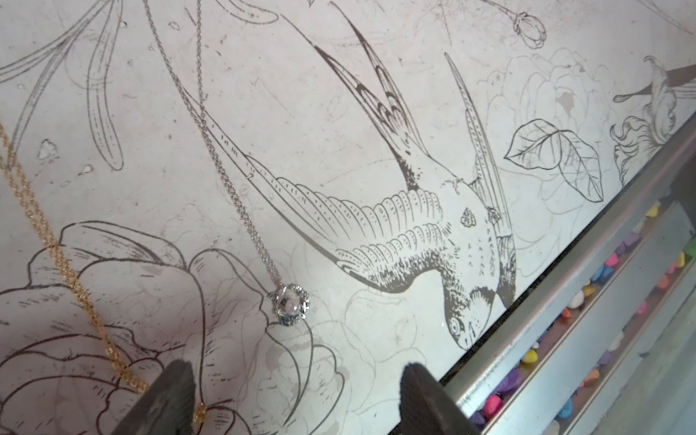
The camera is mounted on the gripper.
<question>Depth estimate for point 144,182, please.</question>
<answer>~128 mm</answer>
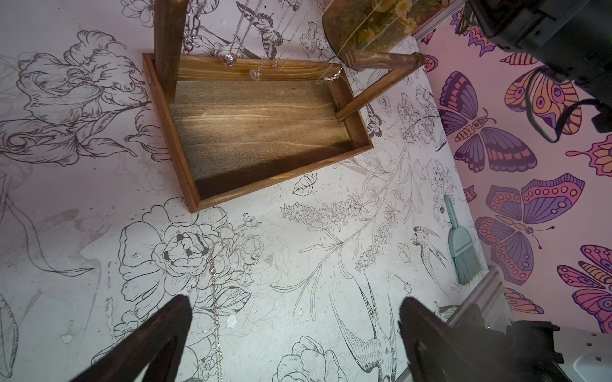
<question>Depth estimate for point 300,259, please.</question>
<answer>~290 mm</answer>
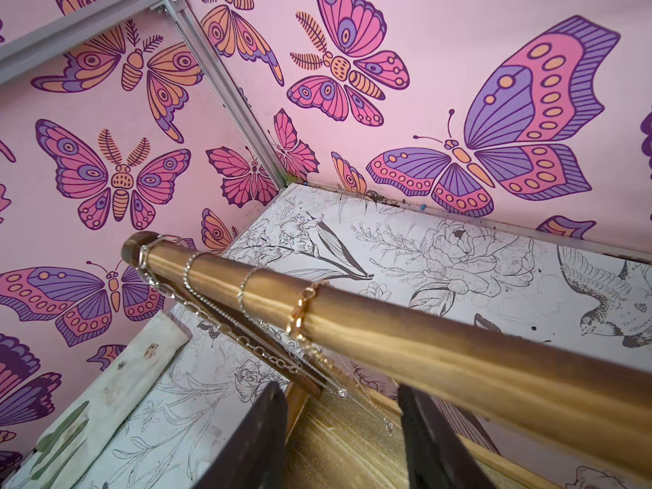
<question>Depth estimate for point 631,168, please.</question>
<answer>~243 mm</answer>
